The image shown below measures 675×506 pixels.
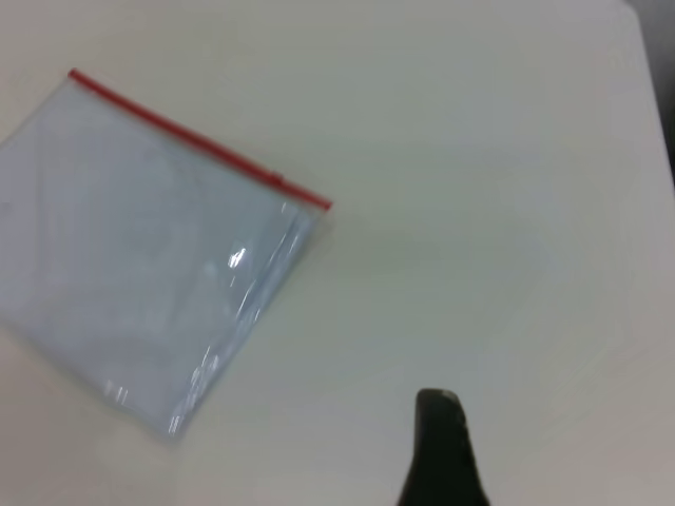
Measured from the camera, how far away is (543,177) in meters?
0.593

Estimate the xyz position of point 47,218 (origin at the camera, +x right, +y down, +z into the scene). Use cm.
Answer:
(-25.9, -3.6, 59.2)

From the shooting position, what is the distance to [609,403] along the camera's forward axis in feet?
1.661

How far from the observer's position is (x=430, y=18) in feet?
2.222

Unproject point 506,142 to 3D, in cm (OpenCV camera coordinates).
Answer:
(16.6, -11.0, 61.0)

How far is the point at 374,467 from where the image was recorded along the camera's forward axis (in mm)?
491

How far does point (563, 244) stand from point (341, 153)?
0.714 feet

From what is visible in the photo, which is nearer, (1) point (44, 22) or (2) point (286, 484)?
(2) point (286, 484)

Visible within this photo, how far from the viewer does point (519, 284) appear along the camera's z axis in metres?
0.550

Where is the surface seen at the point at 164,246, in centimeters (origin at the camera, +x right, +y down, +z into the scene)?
(-15.0, -1.1, 57.6)

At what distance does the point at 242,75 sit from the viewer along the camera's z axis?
655 mm

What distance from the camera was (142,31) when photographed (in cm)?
68.5

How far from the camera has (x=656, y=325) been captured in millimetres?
532

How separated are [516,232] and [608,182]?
0.100m

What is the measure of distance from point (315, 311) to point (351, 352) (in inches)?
1.86

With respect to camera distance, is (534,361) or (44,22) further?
(44,22)

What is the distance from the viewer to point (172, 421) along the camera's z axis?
0.511 metres

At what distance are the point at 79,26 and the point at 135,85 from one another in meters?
0.108

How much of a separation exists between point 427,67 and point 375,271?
230 mm

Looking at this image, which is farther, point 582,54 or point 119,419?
point 582,54

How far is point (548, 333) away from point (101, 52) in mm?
522
